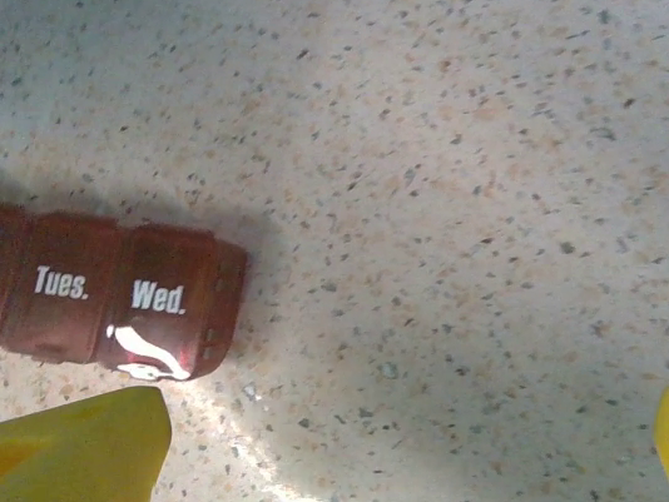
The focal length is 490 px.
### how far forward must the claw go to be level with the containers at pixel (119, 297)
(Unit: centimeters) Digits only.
4.0

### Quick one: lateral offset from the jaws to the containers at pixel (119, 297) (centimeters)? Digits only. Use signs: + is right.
-7.7

